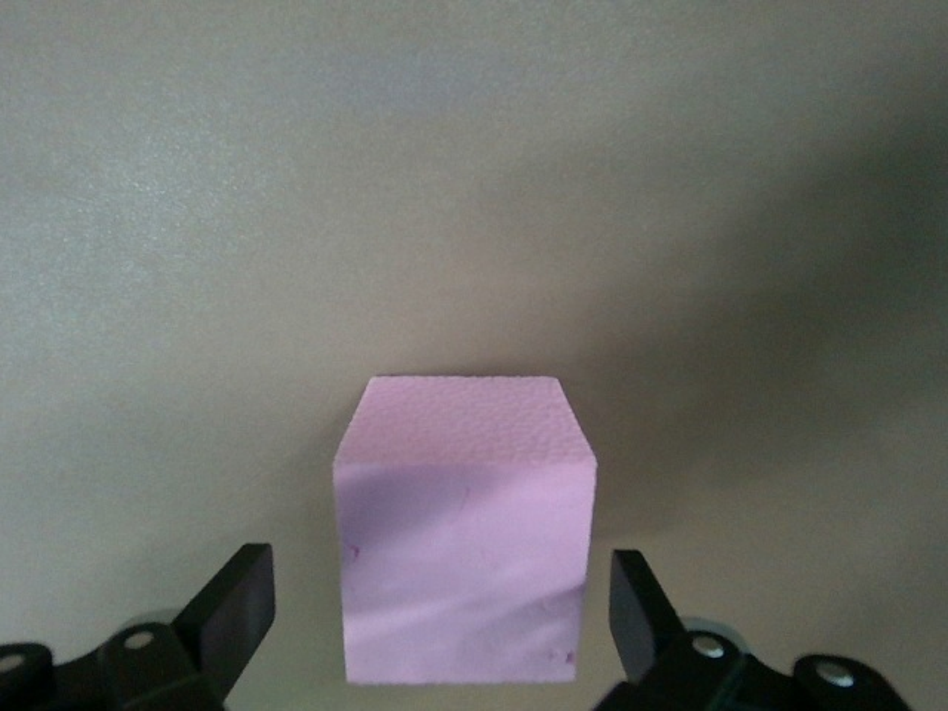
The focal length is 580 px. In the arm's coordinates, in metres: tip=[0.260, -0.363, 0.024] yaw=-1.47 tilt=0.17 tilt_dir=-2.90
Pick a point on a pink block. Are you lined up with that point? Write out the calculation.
Pink block: at (465, 474)
Spot straight below the gripper: (442, 578)
Gap right in the picture: about 0.008 m
Gap up in the picture: about 0.045 m
Picture right, in the arm's axes = (cos(yaw), sin(yaw)) = (cos(-1.47), sin(-1.47)) = (0.101, -0.995)
Picture up, in the arm's axes = (-sin(yaw), cos(yaw)) = (0.995, 0.101)
Move = gap right * picture right + gap up * picture up = 0.008 * (0.101, -0.995) + 0.045 * (0.995, 0.101) = (0.046, -0.003) m
New position = tip + move = (0.260, -0.363) + (0.046, -0.003) = (0.306, -0.366) m
Length of the move = sqrt(0.046^2 + (-0.003)^2) = 0.046 m
Lined up (within 0.02 m)? 0.046 >= 0.02, so no
